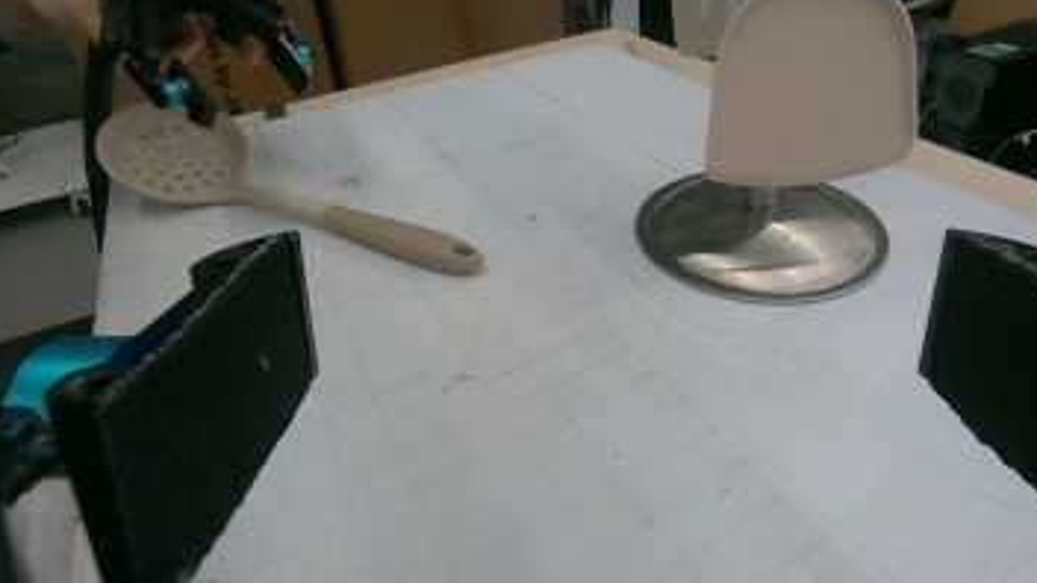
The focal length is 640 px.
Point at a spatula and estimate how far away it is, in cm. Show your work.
Location: (814, 75)
Opposite edges: (726, 30), (911, 30)
Span in the image = 911 − 726 = 185 px
Physical span ≈ 8.1 cm
Depth = focal length × physical span ÷ span in the image = 640 × 8.1 ÷ 185 = 28.0 cm
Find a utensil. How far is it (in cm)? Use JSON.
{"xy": [178, 160], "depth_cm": 48.0}
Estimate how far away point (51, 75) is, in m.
2.311
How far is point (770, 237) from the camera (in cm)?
37.7
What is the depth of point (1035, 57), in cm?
143.7
